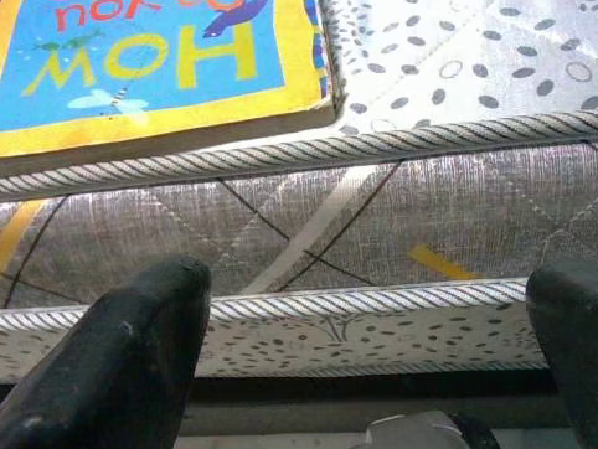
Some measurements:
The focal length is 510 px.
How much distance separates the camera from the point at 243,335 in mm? 261mm
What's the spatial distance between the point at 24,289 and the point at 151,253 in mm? 76mm
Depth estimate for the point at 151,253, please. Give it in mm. 224mm
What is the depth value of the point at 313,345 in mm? 267mm
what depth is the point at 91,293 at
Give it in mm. 247mm
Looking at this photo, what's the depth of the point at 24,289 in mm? 251mm
